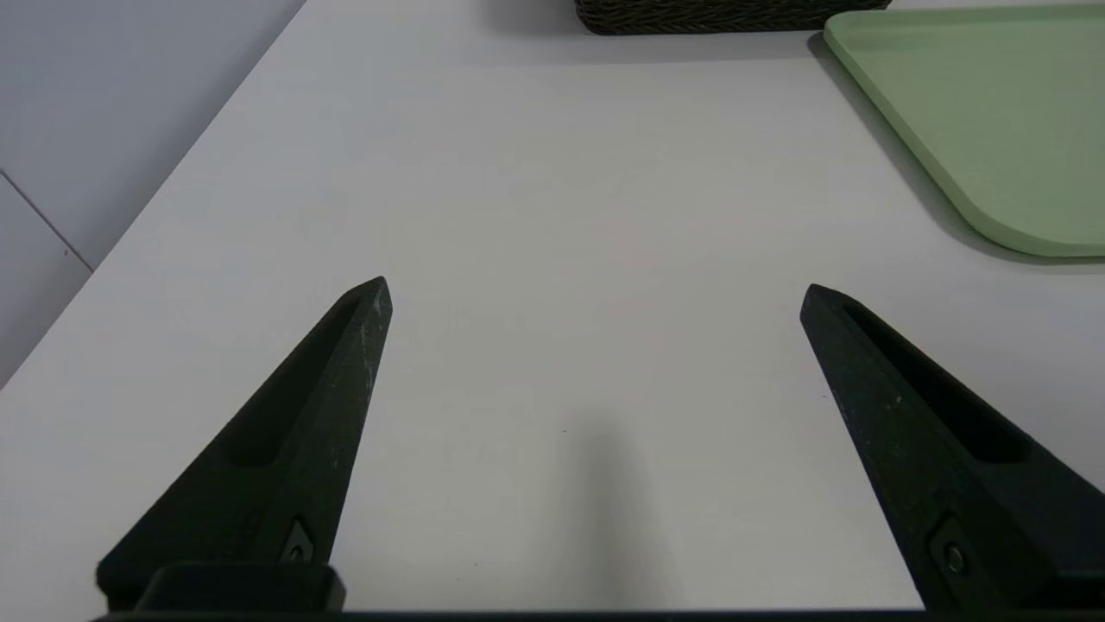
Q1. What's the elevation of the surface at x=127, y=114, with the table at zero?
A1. 3.2 cm

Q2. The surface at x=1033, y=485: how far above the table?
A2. 11.0 cm

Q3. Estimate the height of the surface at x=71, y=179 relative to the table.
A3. 2.9 cm

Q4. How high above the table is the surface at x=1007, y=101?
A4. 0.0 cm

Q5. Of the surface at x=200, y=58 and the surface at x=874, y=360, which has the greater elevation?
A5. the surface at x=874, y=360

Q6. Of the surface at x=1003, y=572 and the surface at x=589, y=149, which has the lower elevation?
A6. the surface at x=589, y=149

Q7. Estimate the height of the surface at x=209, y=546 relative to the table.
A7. 11.6 cm

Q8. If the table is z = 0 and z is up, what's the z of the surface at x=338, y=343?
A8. 10.4 cm

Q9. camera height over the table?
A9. 17.9 cm

